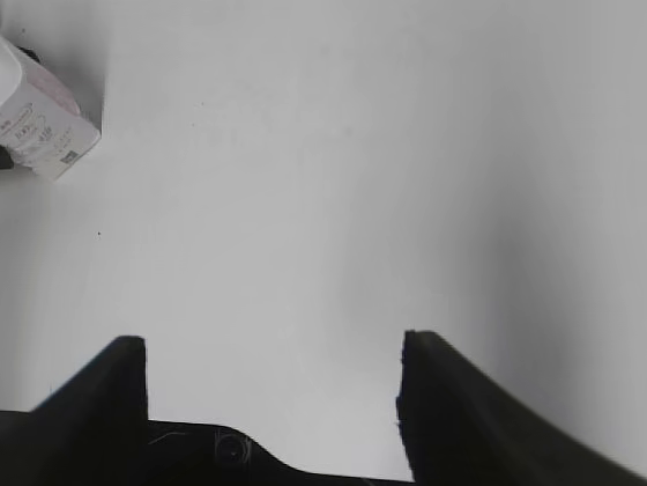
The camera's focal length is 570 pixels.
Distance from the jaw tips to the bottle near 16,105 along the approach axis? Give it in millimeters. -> About 245 millimeters.
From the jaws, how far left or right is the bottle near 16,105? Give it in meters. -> 0.146 meters to the left.
